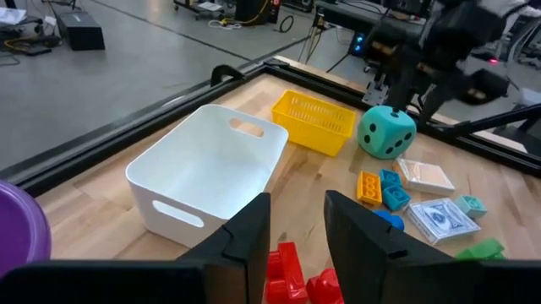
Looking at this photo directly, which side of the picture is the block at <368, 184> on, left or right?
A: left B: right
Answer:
B
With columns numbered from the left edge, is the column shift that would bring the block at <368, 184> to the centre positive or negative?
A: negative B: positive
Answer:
A
